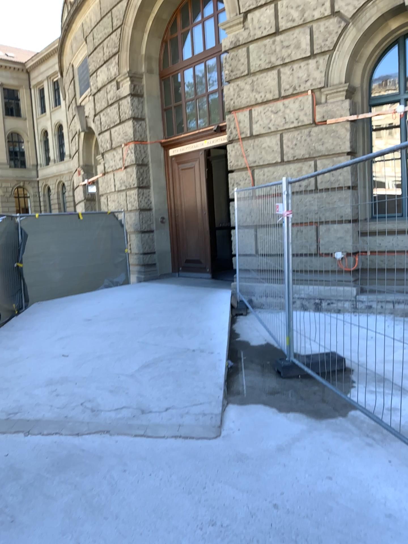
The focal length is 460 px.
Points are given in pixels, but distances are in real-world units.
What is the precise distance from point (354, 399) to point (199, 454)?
160 centimetres

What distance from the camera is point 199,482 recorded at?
271 cm

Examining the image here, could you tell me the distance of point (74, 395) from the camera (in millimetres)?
4125

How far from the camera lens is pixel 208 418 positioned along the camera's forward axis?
3570 millimetres

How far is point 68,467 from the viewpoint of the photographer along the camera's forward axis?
2941 mm

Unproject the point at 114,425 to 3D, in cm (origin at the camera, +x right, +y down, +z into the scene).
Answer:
(-70, 120, 355)

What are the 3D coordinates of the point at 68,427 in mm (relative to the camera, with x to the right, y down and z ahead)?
(-1062, 1217, 3537)

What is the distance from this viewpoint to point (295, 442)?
3.18 m

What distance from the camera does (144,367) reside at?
4.74 m

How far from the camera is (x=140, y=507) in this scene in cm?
247

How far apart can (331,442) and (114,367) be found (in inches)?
96.2

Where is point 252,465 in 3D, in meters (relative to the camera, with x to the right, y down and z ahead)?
(0.30, 1.24, 2.89)

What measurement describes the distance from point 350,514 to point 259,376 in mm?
2197

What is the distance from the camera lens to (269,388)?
422cm

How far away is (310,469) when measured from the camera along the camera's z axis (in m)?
2.80
